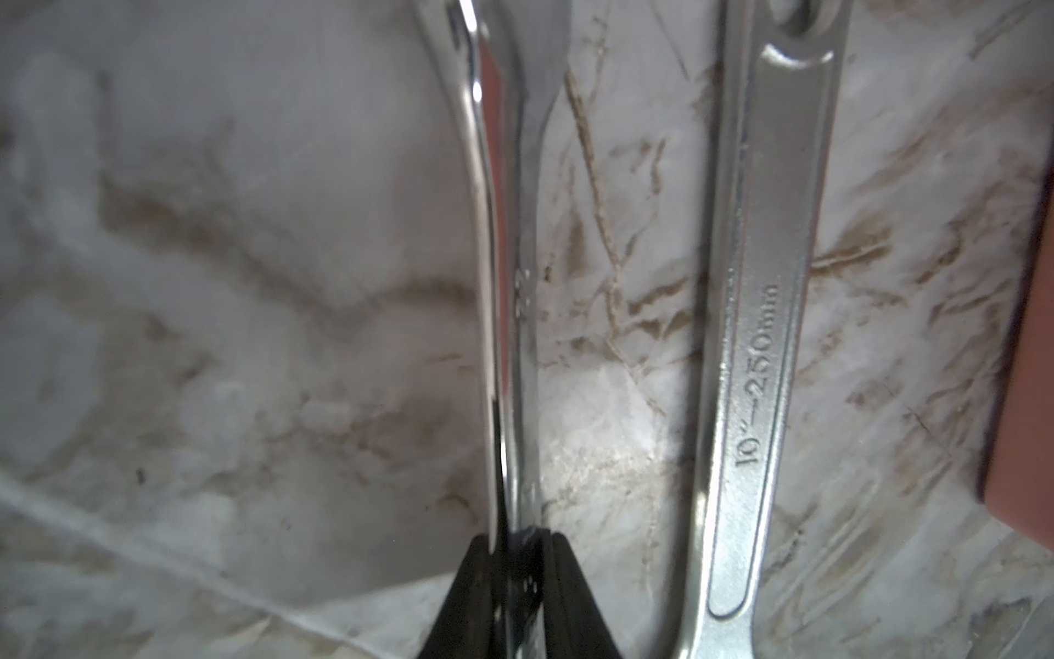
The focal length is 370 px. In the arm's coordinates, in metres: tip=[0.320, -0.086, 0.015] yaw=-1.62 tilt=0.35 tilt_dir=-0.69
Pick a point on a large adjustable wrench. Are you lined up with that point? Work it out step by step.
Large adjustable wrench: at (757, 341)
Going straight down, the gripper lands at: (522, 550)
Offset right in the image ≈ 0.057 m
Offset up in the image ≈ 0.050 m
Image right, in the arm's axes = (cos(yaw), sin(yaw)) = (cos(-1.62), sin(-1.62)) = (-0.049, -0.999)
Image up, in the arm's axes = (-sin(yaw), cos(yaw)) = (0.999, -0.049)
Move = offset right × image right + offset up × image up = 0.057 × (-0.049, -0.999) + 0.050 × (0.999, -0.049) = (0.047, -0.059) m
Goal = tip + move = (0.320, -0.086) + (0.047, -0.059) = (0.367, -0.145) m
Distance to move = √(0.047² + (-0.059)²) = 0.075 m
Lined up (within 0.02 m)? 0.075 ≥ 0.02, so no
